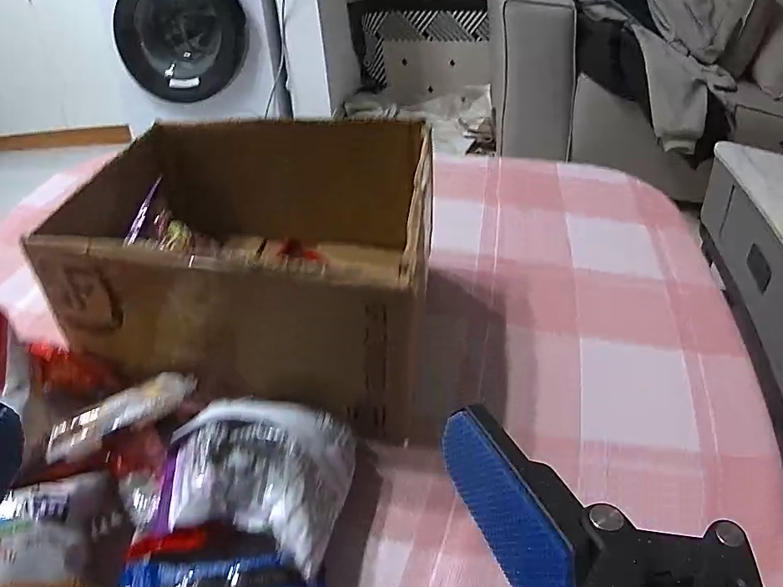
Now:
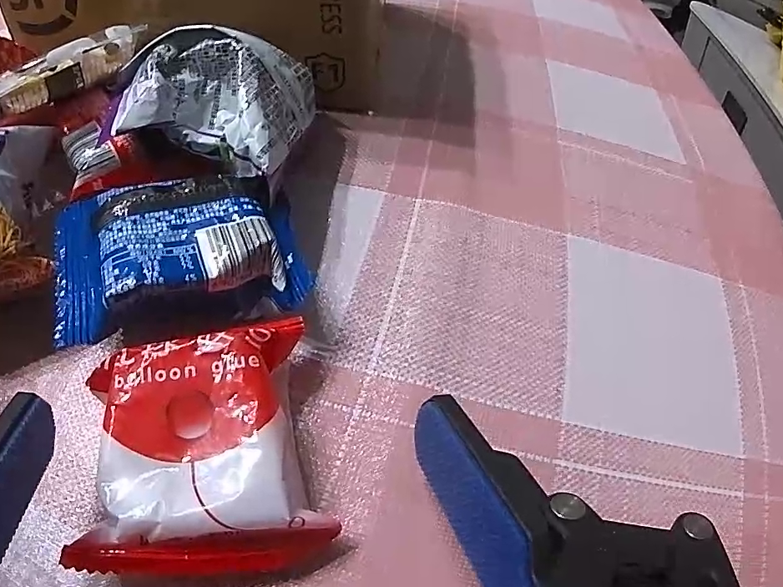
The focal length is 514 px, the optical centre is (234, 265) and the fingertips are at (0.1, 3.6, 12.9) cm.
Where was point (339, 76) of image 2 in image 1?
[379, 419]
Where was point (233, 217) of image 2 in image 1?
out of view
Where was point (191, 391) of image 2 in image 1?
out of view
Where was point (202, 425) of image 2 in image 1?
out of view
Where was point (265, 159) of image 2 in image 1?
[308, 561]
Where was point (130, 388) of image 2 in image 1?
out of view
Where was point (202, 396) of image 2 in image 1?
out of view
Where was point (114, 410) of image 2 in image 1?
out of view
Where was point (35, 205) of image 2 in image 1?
[94, 528]
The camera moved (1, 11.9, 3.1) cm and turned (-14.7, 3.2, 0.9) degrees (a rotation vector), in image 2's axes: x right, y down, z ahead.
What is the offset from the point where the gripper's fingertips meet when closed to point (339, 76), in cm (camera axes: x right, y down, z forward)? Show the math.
Match in image 1: (379, 419)
Lens distortion: too large to triangulate
Depth ≈ 26.8 cm
Right of the camera ≈ 5.8 cm
Down from the camera ≈ -10.5 cm
Offset = (right, down, depth) - fingertips = (5.8, -10.5, 26.8) - (0.1, 3.6, 12.9) = (5.7, -14.1, 13.9) cm
Would closing now pinch that exact spot? no
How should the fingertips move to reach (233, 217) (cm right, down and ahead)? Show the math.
Match in image 1: out of view, so can't triangulate
Depth ≈ 19.0 cm
Right of the camera = (x - centre x) × depth / focal length = (233 - 234) × 19.0 / 514 = 0.0 cm
Down from the camera = (y - centre y) × depth / focal length = (217 - 265) × 19.0 / 514 = -1.8 cm
Offset = (right, down, depth) - fingertips = (0.0, -1.8, 19.0) - (0.1, 3.6, 12.9) = (-0.1, -5.4, 6.1) cm
Would closing now pinch that exact spot? no
